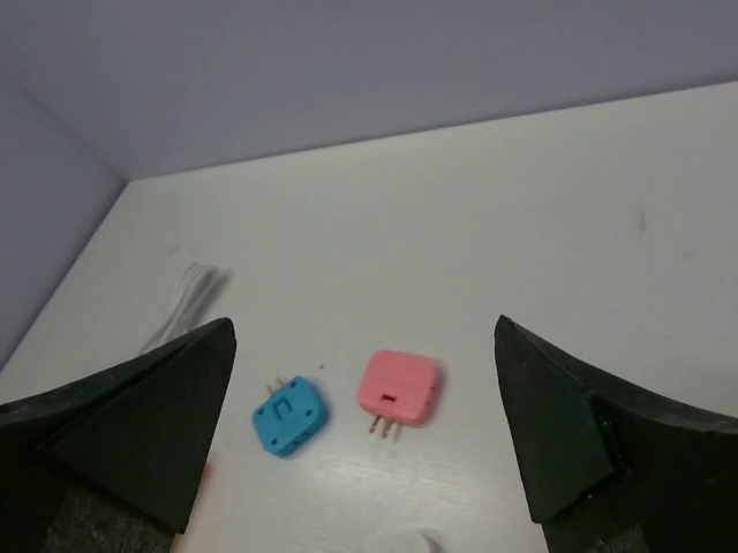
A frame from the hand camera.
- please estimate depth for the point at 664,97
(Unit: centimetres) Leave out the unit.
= 45.7
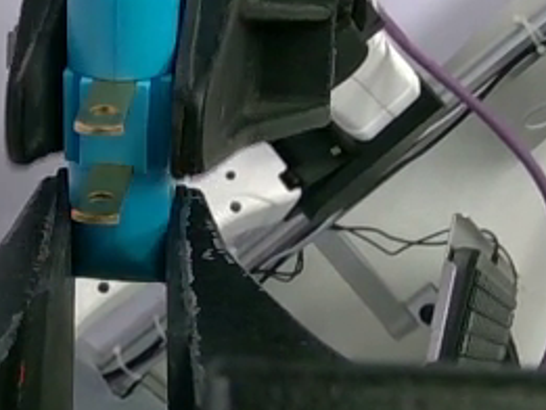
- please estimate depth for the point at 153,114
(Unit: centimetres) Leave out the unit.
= 12.2
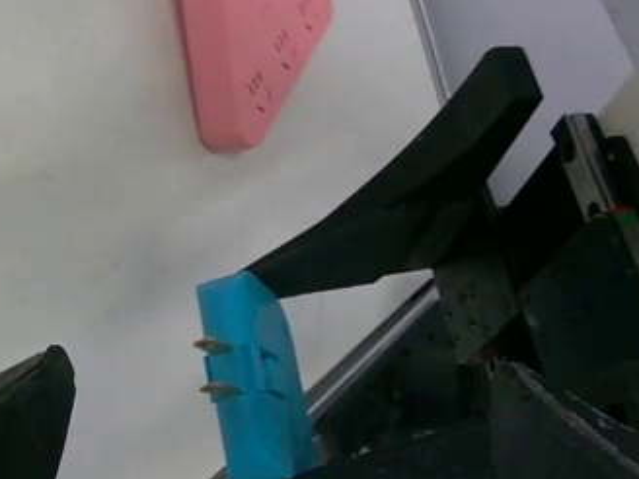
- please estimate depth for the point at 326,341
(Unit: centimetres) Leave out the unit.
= 53.8
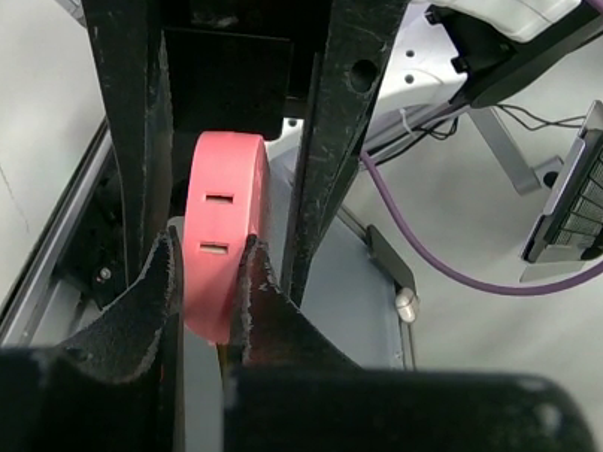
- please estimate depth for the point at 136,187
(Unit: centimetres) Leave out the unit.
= 15.8
